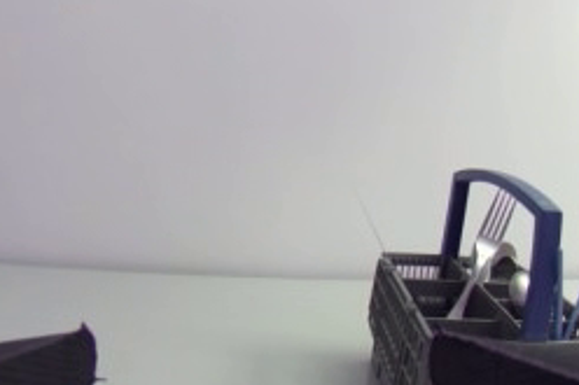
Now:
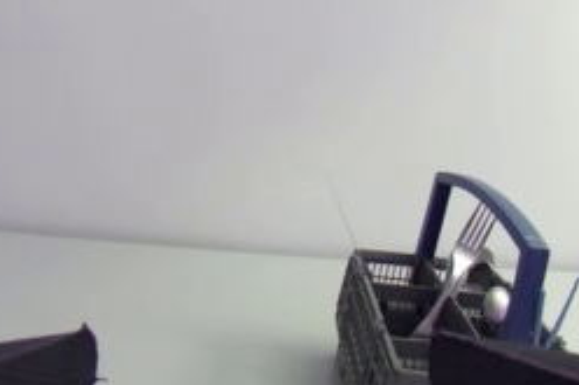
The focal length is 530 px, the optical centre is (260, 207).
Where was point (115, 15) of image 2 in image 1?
[141, 55]
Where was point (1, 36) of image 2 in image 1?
[32, 78]
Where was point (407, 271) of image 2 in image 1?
[434, 271]
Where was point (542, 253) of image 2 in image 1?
[555, 215]
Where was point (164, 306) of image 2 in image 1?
[201, 325]
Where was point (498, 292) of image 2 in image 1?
[520, 277]
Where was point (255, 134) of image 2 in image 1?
[280, 162]
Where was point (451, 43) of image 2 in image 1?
[460, 63]
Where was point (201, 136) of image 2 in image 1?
[228, 167]
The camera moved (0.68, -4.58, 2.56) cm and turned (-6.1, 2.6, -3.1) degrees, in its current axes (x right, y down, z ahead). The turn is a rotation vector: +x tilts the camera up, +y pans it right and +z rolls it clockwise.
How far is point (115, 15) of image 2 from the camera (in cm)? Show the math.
In image 1: (141, 55)
Lens distortion: too large to triangulate
Depth ≈ 68.3 cm
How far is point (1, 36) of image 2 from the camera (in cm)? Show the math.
In image 1: (32, 78)
Lens distortion: too large to triangulate
Depth ≈ 66.9 cm
